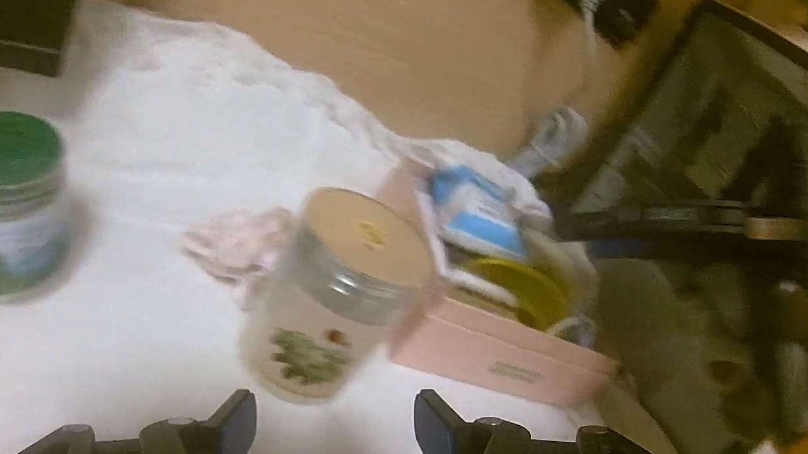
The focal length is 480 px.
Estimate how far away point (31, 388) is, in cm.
18.3
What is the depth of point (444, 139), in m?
0.512
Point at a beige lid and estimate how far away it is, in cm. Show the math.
Position in the image: (370, 237)
Edges: (306, 206), (431, 269)
Span in the image = sqrt((431 - 306)**2 + (269 - 206)**2) = 140 px
Physical span ~ 6.5 cm
Depth = focal length * physical span / span in the image = 480 * 6.5 / 140 = 22.3 cm
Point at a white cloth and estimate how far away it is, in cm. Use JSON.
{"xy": [77, 348], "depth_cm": 21.2}
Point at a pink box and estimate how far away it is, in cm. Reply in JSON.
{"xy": [499, 355], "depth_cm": 32.2}
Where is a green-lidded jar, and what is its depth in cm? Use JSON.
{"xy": [3, 207], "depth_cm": 17.2}
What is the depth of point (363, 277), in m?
0.200
